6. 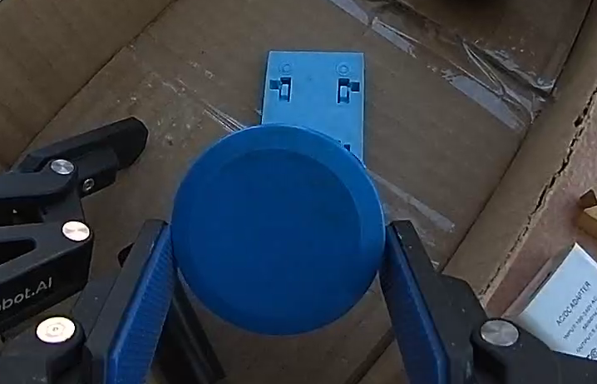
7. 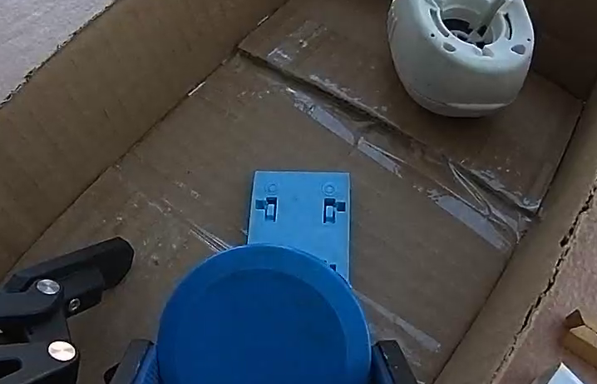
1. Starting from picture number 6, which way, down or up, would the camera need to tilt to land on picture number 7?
Up
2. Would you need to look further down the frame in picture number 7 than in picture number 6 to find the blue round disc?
Yes
